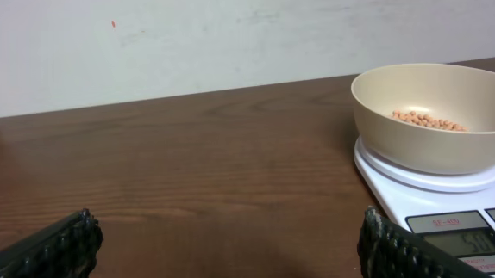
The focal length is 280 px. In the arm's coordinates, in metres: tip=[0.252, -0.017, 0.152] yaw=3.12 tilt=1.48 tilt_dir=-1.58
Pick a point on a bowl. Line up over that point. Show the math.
Bowl: at (456, 93)
Going straight down, the gripper lands: below the image
Offset right in the image ≈ 0.260 m
Offset up in the image ≈ 0.245 m
Image right, in the arm's axes = (cos(yaw), sin(yaw)) = (cos(3.12), sin(3.12)) = (-1.000, 0.022)
Image up, in the arm's axes = (-sin(yaw), cos(yaw)) = (-0.022, -1.000)
Move = offset right * image right + offset up * image up = 0.260 * (-1.000, 0.022) + 0.245 * (-0.022, -1.000) = (-0.265, -0.239) m
Goal = tip + move = (0.252, -0.017) + (-0.265, -0.239) = (-0.013, -0.256) m
Length of the move = sqrt((-0.265)^2 + (-0.239)^2) = 0.357 m
Lined up to begin with (within 0.02 m)? 0.357 >= 0.02, so no
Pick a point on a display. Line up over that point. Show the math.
Display: at (467, 243)
Going straight down, the gripper lands: below the image
Offset right in the image ≈ 0.181 m
Offset up in the image ≈ 0.086 m
Image right, in the arm's axes = (cos(yaw), sin(yaw)) = (cos(3.12), sin(3.12)) = (-1.000, 0.022)
Image up, in the arm's axes = (-sin(yaw), cos(yaw)) = (-0.022, -1.000)
Move = offset right * image right + offset up * image up = 0.181 * (-1.000, 0.022) + 0.086 * (-0.022, -1.000) = (-0.183, -0.082) m
Goal = tip + move = (0.252, -0.017) + (-0.183, -0.082) = (0.069, -0.099) m
Length of the move = sqrt((-0.183)^2 + (-0.082)^2) = 0.201 m
Lined up to begin with (within 0.02 m)? 0.201 >= 0.02, so no
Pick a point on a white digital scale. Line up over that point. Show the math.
White digital scale: at (447, 207)
Going straight down, the gripper lands: below the image
Offset right in the image ≈ 0.185 m
Offset up in the image ≈ 0.121 m
Image right, in the arm's axes = (cos(yaw), sin(yaw)) = (cos(3.12), sin(3.12)) = (-1.000, 0.022)
Image up, in the arm's axes = (-sin(yaw), cos(yaw)) = (-0.022, -1.000)
Move = offset right * image right + offset up * image up = 0.185 * (-1.000, 0.022) + 0.121 * (-0.022, -1.000) = (-0.188, -0.117) m
Goal = tip + move = (0.252, -0.017) + (-0.188, -0.117) = (0.064, -0.134) m
Length of the move = sqrt((-0.188)^2 + (-0.117)^2) = 0.221 m
Lined up to begin with (within 0.02 m)? 0.221 >= 0.02, so no
